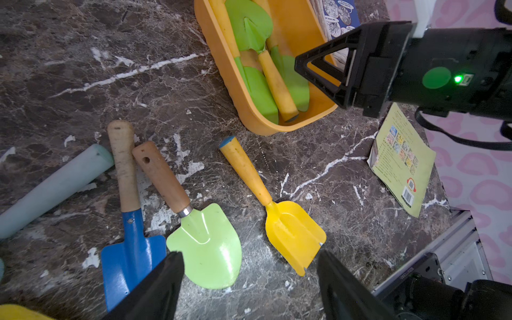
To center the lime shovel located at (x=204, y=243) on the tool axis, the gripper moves 5.7 cm left and 10.1 cm down.
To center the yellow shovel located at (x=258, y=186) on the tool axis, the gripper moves 1.1 cm right and 5.4 cm down.
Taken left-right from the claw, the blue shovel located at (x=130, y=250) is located 12.8 cm left.
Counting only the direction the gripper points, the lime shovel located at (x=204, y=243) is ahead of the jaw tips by 9.4 cm.
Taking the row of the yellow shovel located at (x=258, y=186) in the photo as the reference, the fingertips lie below it.
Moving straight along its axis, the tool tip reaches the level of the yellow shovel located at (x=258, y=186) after 14.2 cm.
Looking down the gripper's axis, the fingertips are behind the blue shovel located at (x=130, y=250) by 6.7 cm.
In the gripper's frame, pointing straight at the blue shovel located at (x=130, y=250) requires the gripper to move down.
